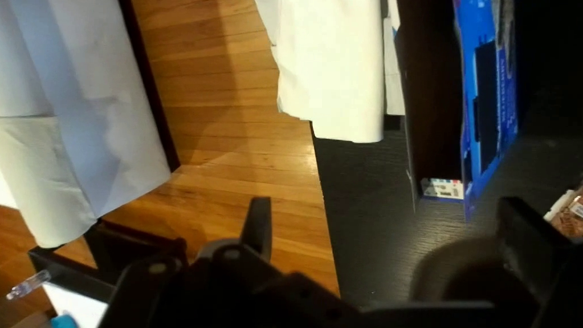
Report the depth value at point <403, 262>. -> 533 mm from the camera.
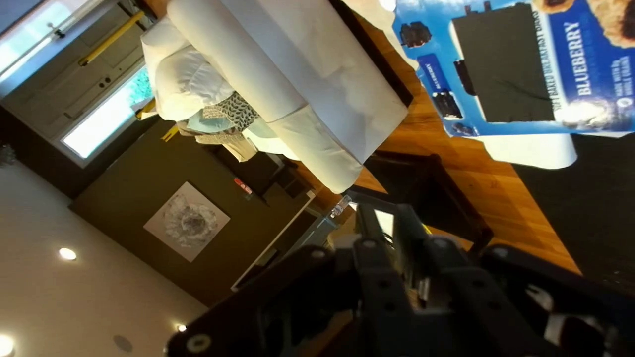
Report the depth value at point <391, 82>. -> 1944 mm from the camera.
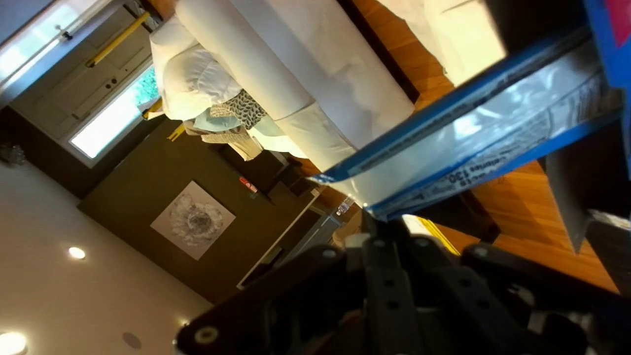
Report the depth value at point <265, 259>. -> 5460 mm from the camera.
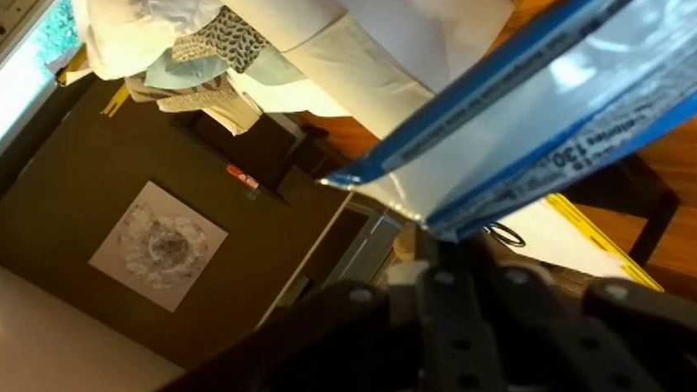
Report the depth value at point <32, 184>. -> 4907 mm from the camera.
